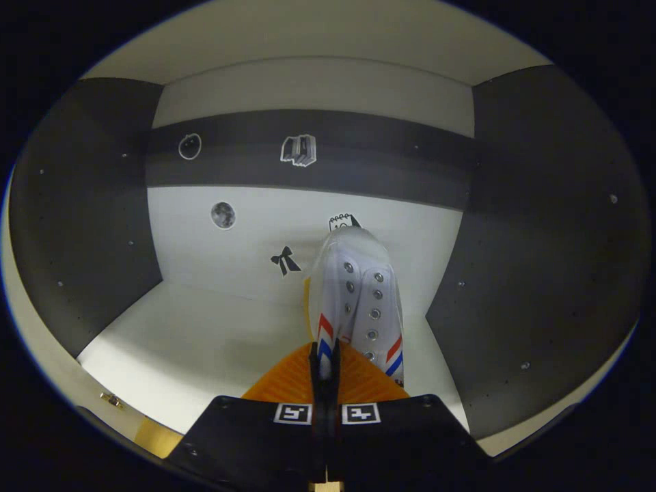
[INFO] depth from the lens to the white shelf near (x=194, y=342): 22cm
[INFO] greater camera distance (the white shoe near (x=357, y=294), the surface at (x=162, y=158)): The surface at (x=162, y=158)
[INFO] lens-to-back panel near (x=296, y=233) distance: 28cm
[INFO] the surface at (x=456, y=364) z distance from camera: 20cm
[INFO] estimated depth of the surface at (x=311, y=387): 8cm
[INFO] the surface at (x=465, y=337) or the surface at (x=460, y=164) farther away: The surface at (x=460, y=164)
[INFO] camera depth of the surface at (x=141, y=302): 25cm
